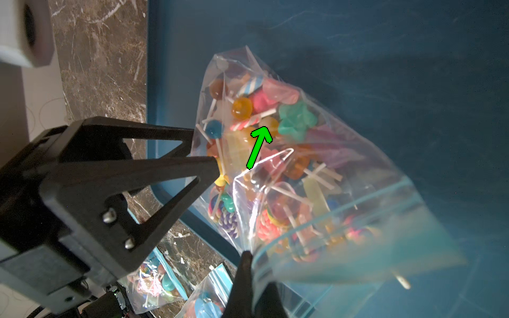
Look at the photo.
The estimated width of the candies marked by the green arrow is 1 cm.
